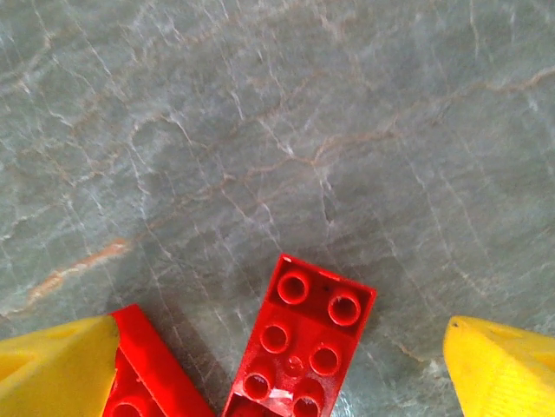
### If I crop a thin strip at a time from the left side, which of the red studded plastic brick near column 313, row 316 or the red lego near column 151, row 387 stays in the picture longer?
The red studded plastic brick.

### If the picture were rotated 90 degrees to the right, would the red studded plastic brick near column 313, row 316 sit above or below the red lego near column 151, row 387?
Below.

